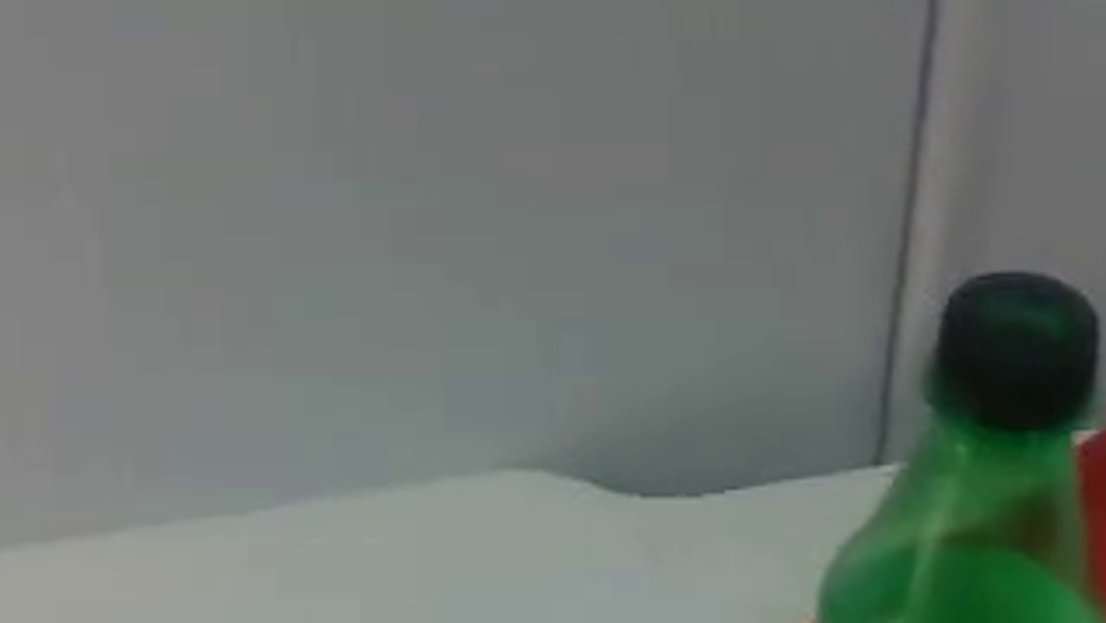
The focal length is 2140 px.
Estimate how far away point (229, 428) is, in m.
0.663
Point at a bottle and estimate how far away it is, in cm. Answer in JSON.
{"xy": [960, 621], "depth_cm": 41.1}
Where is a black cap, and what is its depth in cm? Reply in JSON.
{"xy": [1016, 351], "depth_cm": 37.5}
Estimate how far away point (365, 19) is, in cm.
57.8
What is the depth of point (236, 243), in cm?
61.7
